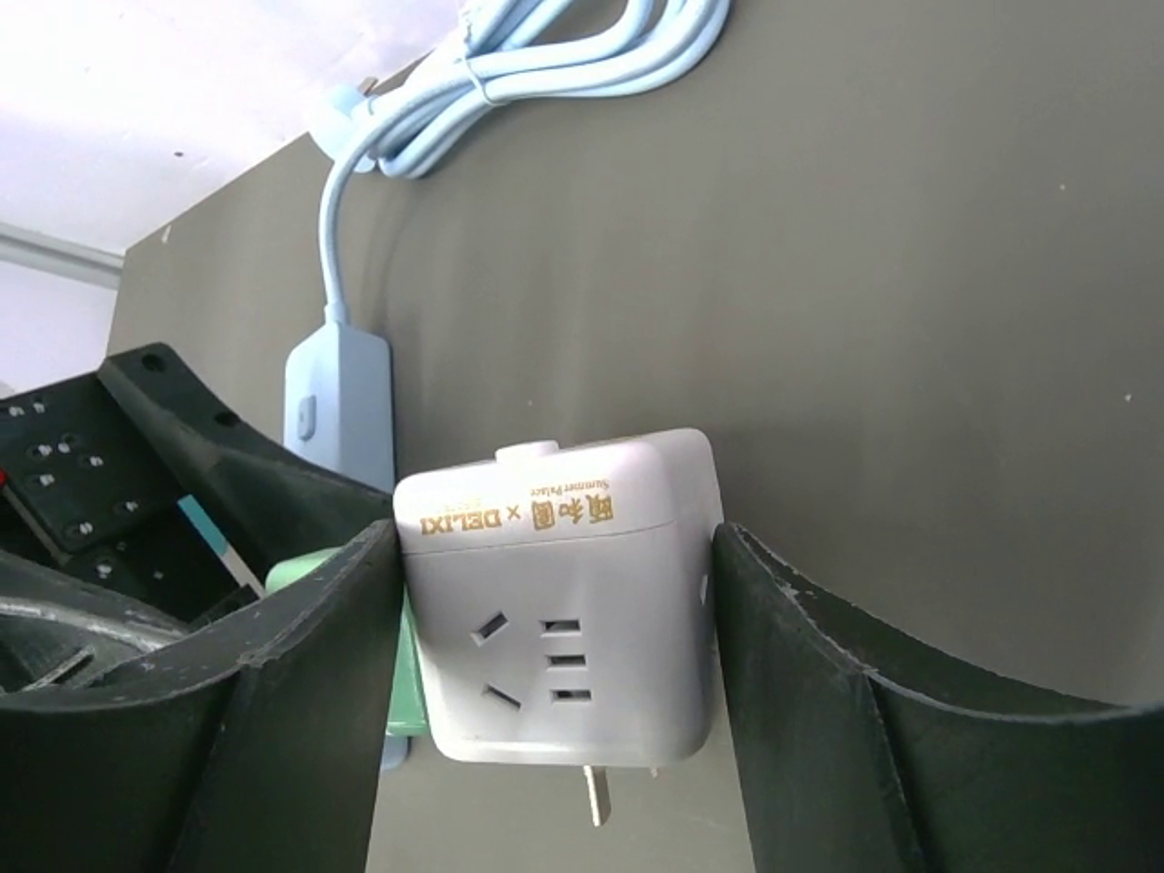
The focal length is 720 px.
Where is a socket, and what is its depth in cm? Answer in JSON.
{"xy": [555, 546], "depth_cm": 12.6}
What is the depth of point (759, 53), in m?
0.20
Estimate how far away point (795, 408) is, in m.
0.17
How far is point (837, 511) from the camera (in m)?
0.16
